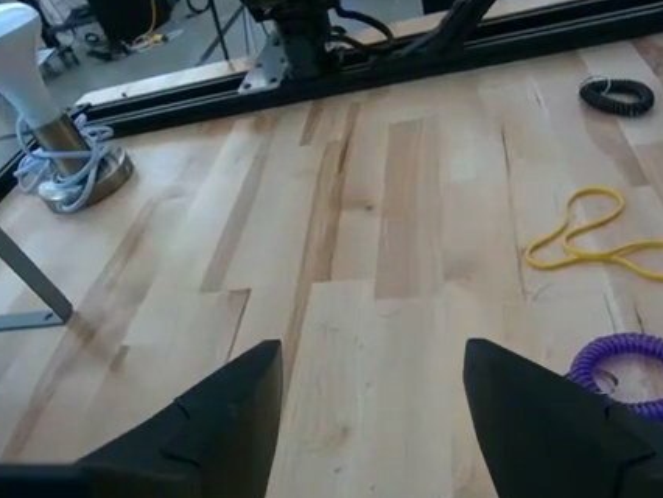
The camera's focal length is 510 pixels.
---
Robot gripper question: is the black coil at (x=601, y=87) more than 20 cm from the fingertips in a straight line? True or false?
True
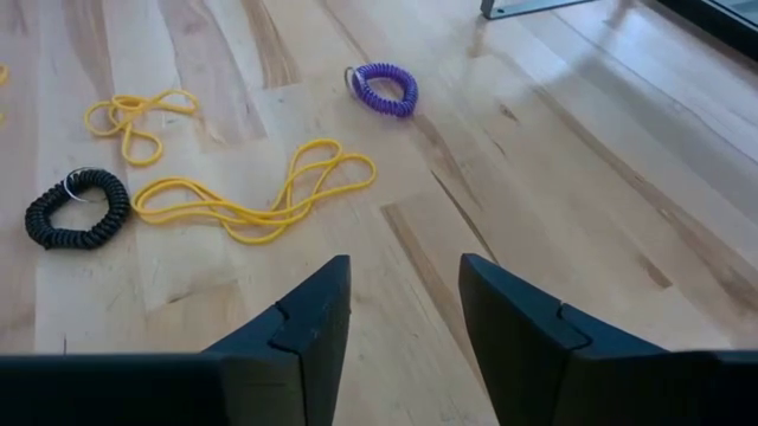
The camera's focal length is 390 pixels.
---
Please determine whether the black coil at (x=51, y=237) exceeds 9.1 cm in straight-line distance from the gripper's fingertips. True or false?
True
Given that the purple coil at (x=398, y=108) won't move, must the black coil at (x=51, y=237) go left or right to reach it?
right
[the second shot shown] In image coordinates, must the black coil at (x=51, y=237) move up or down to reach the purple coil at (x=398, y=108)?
up
